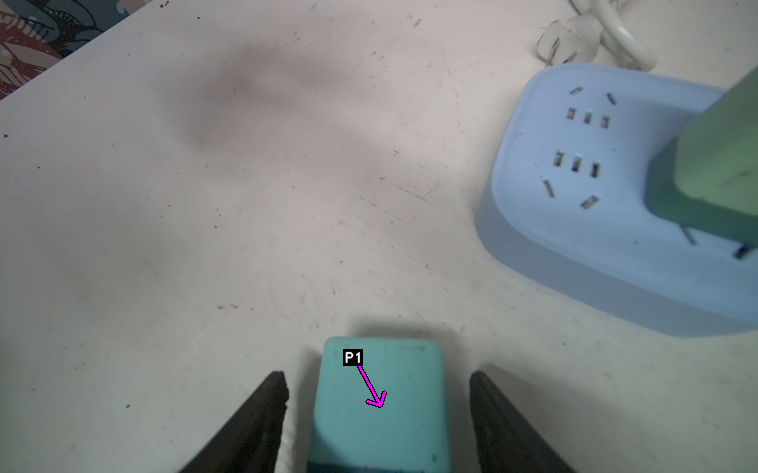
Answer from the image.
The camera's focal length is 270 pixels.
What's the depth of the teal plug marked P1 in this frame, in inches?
About 3.0 inches.
